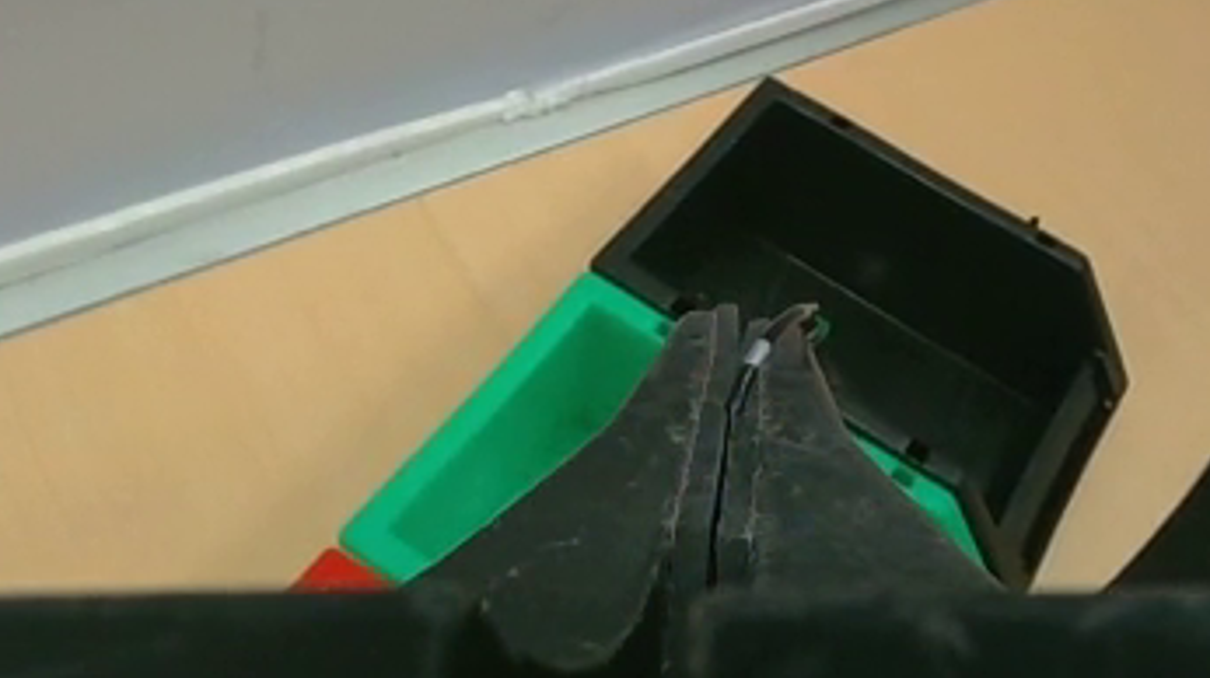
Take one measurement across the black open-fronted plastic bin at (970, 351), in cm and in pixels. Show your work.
Actual size: about 17.9 cm
Edges: (694, 155), (1089, 451)
Size in the image = sqrt((1089 - 694)^2 + (451 - 155)^2) = 494 px
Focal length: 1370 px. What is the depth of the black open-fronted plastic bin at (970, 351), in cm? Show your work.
Distance = focal length * actual size / size in the image = 1370 * 17.9 / 494 = 49.6 cm
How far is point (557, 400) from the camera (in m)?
0.46
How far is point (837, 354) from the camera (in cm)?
54.3
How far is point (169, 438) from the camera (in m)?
0.46
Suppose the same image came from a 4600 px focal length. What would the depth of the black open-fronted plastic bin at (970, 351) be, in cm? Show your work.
Distance = focal length * actual size / size in the image = 4600 * 17.9 / 494 = 166.7 cm
